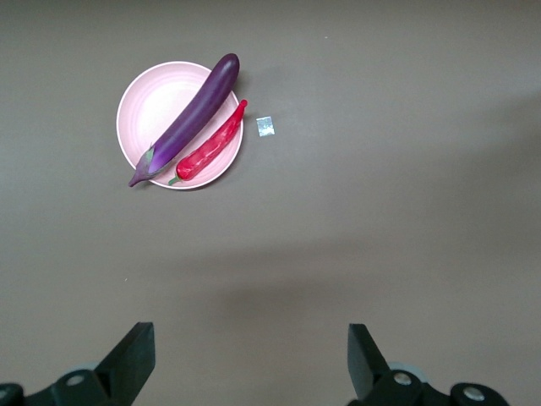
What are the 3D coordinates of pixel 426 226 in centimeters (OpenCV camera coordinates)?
(26.0, 3.3, 55.3)

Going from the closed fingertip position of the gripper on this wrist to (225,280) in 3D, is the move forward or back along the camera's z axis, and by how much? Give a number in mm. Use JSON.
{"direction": "forward", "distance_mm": 391}

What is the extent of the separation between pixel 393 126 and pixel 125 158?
0.446 metres

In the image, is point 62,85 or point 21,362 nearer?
point 62,85

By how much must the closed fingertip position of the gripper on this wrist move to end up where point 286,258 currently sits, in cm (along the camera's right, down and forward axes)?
(3.4, 2.5, 39.0)

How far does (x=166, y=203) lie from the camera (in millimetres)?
545

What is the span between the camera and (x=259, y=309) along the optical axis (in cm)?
56.0

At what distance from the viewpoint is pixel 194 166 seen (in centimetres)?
51.3

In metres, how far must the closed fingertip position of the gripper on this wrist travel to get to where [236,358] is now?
0.452

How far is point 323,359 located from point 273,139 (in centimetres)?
38.7

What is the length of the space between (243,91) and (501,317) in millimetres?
589

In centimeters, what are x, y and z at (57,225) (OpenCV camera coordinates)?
(-36.1, 3.1, 54.5)

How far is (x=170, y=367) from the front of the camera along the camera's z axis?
22.27 inches

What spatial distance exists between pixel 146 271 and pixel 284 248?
237mm

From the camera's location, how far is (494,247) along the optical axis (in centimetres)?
55.7

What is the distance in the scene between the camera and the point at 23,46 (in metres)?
0.523

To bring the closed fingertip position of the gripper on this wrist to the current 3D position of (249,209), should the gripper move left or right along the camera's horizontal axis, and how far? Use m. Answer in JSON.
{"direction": "left", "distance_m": 0.028}

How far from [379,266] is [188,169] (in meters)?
0.354

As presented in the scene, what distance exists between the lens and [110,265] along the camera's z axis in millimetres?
551

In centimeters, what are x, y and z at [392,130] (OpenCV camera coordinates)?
(19.8, -12.6, 54.1)

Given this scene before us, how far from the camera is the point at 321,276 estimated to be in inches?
21.93

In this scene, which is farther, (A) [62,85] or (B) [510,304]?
(B) [510,304]

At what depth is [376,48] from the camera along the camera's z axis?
1.741 feet

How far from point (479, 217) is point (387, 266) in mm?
177
